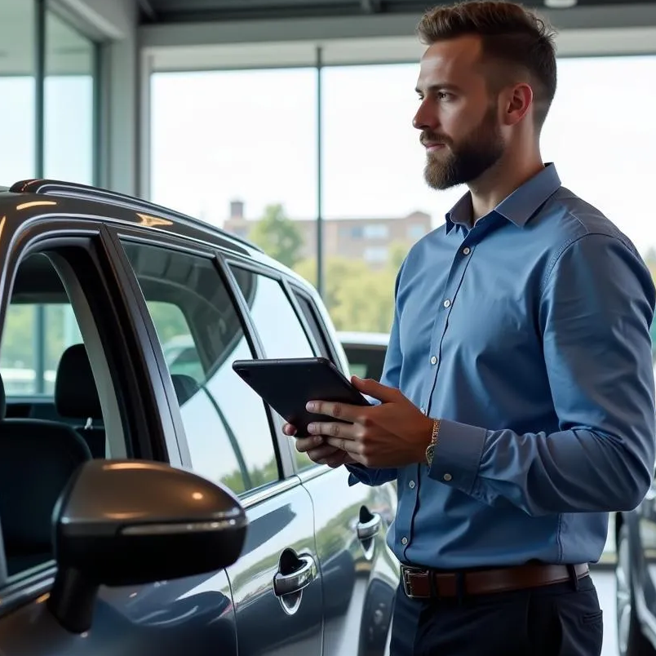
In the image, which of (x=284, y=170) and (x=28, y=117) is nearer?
(x=28, y=117)

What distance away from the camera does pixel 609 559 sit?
9.10 meters

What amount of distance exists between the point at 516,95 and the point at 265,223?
9.59 metres

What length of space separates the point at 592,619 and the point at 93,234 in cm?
96

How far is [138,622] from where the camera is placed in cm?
153

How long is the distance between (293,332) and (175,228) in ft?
2.64

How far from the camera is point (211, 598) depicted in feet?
5.77

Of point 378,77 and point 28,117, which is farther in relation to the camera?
point 378,77

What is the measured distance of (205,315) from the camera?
2.46 metres

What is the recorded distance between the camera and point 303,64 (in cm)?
1163

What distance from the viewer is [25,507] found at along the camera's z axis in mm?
1875

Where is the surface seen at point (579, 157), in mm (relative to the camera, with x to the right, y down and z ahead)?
(2237, -1512, 11076)

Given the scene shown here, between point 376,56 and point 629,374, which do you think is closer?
point 629,374

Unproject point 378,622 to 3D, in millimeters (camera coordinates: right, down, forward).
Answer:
(116, 682, 2896)

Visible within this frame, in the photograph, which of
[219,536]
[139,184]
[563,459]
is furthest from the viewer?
[139,184]

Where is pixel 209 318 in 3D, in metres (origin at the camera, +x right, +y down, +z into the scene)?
(-0.23, -0.02, 2.46)

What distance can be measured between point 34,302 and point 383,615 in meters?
1.14

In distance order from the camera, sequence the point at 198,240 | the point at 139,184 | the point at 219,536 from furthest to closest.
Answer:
1. the point at 139,184
2. the point at 198,240
3. the point at 219,536

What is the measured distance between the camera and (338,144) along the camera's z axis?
11574 mm

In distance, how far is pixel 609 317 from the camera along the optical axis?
1.80 m

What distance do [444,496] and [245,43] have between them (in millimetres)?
9720

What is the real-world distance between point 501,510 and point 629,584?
3.51m

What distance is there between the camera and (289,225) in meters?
11.6
